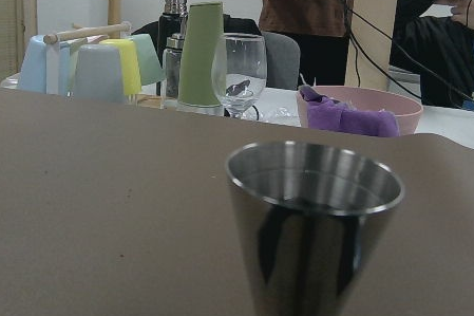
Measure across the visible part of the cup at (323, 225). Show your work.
True span ≈ 4.9 cm
Opposite edges: (308, 144), (339, 310)
Apparent span = √((339 - 308)² + (310 - 144)²) = 169 px
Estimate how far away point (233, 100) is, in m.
0.653
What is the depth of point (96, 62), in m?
0.696
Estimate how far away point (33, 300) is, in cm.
24.6
